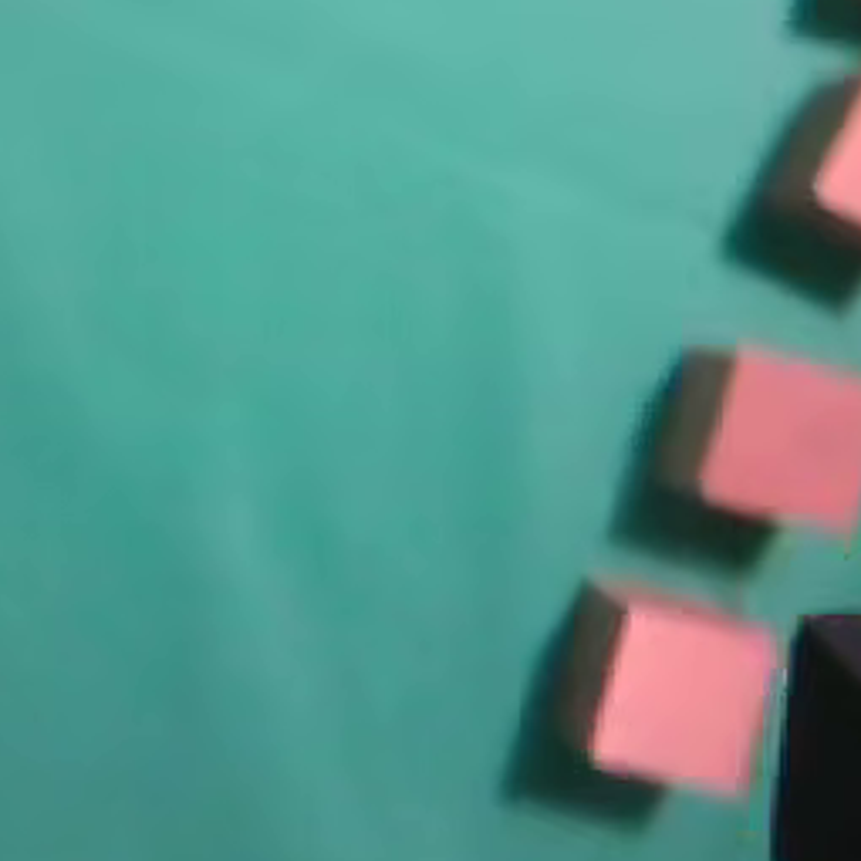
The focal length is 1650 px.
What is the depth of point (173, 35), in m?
0.327
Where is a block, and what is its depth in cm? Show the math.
Position in the image: (771, 440)
Opposite edges: (749, 514), (796, 359)
Size in the image = sqrt((796 - 749)^2 + (514 - 359)^2) = 162 px
Physical size ≈ 3.0 cm
Distance from the camera = focal length * physical size / size in the image = 1650 * 3.0 / 162 = 30.6 cm
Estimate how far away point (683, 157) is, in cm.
33.7
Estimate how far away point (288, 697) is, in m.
0.328
